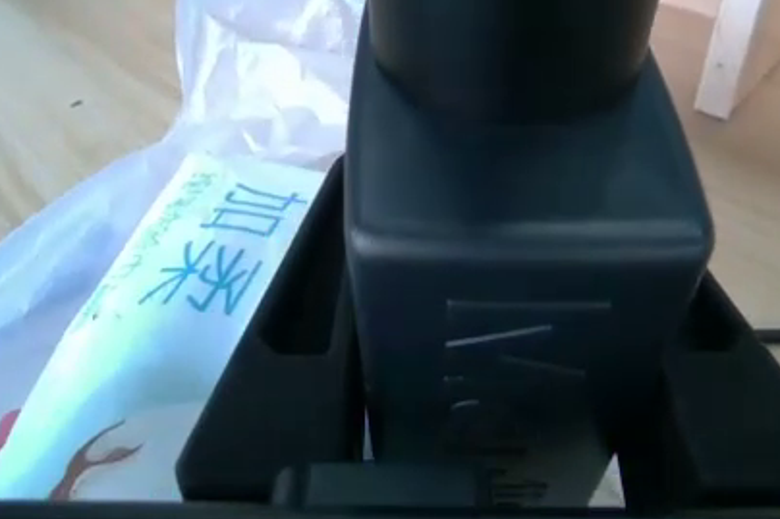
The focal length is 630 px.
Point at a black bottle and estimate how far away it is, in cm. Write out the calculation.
Position in the image: (531, 228)
Edges: (346, 173), (696, 173)
Apparent size = 696 − 346 = 350 px
Real size ≈ 3.8 cm
Distance from the camera = focal length × real size / apparent size = 630 × 3.8 / 350 = 6.8 cm
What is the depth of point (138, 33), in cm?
44.8
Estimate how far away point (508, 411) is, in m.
0.079
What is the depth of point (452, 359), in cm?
7.2
